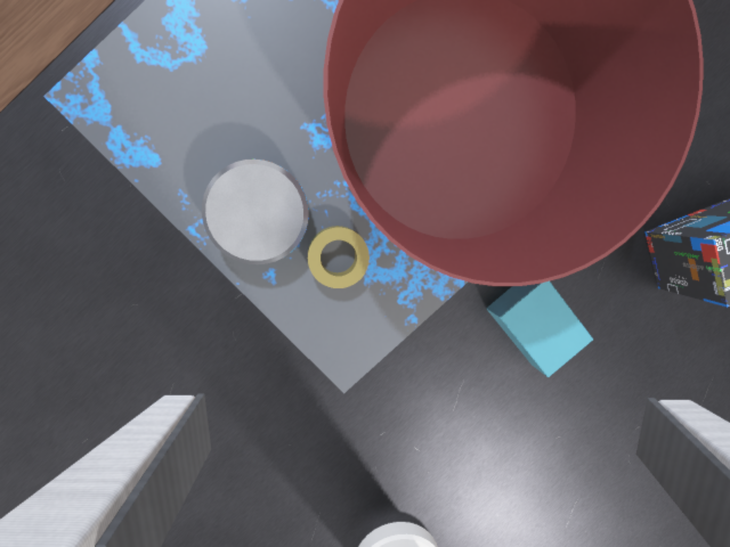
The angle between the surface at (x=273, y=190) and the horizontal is 0 deg.
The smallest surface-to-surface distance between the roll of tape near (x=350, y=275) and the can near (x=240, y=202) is 1 cm.
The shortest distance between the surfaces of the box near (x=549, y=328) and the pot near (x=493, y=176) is 4 cm.
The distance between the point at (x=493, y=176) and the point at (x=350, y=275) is 16 cm.
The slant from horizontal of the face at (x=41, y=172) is 0 deg.
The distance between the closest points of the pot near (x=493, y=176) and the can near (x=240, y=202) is 4 cm.
